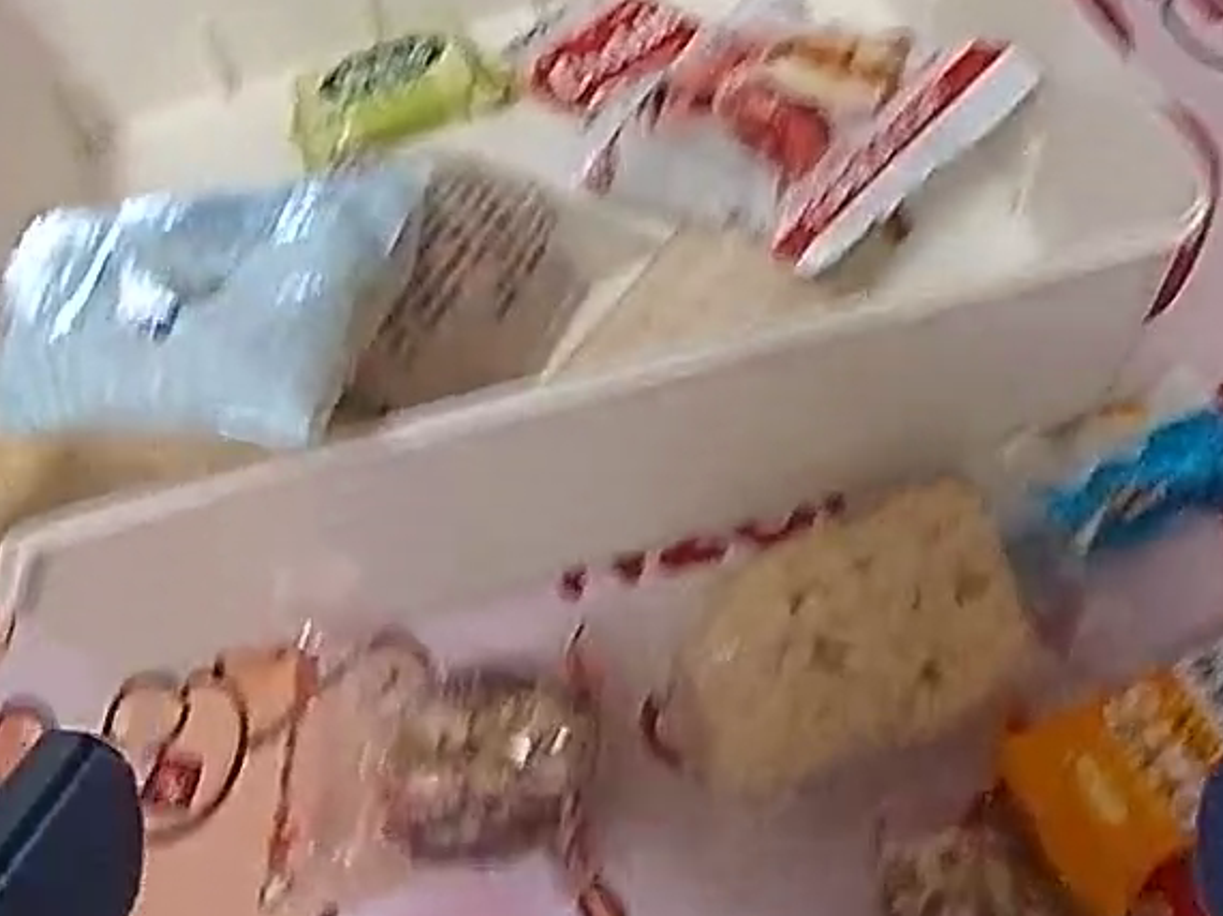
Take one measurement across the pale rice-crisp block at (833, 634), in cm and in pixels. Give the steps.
Physical span: about 5.6 cm
Endpoints: (800, 531), (874, 759)
Apparent span = sqrt((874 - 800)^2 + (759 - 531)^2) = 240 px
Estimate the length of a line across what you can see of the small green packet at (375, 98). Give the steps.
Physical span: about 7.6 cm
Endpoints: (288, 131), (495, 54)
Apparent span = sqrt((495 - 288)^2 + (131 - 54)^2) = 221 px
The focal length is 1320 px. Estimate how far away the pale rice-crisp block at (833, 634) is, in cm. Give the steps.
Depth = focal length * physical span / apparent span = 1320 * 5.6 / 240 = 30.8 cm
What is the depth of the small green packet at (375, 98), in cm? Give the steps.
Depth = focal length * physical span / apparent span = 1320 * 7.6 / 221 = 45.4 cm
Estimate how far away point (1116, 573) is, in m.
0.328
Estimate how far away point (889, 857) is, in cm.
27.0
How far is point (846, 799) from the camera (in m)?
0.300
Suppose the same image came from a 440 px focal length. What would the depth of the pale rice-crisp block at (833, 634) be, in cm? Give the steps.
Depth = focal length * physical span / apparent span = 440 * 5.6 / 240 = 10.3 cm
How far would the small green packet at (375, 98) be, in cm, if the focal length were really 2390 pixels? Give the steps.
Depth = focal length * physical span / apparent span = 2390 * 7.6 / 221 = 82.2 cm
